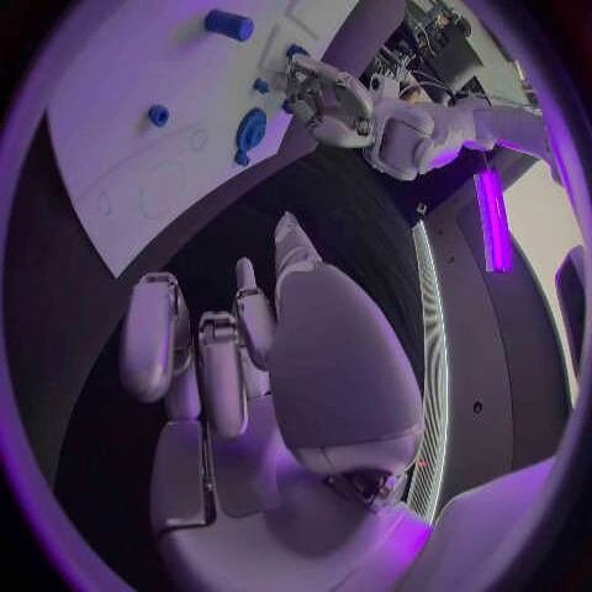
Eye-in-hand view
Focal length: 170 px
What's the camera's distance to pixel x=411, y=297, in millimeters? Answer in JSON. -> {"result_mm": 1283}
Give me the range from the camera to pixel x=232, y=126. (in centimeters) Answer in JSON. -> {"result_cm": 17.3}
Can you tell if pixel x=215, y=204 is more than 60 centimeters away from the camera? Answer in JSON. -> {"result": false}
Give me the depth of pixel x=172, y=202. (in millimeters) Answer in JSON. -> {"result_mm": 169}
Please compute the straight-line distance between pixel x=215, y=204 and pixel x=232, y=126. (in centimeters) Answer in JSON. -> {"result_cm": 14.1}
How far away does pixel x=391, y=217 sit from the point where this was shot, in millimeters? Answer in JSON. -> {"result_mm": 1738}
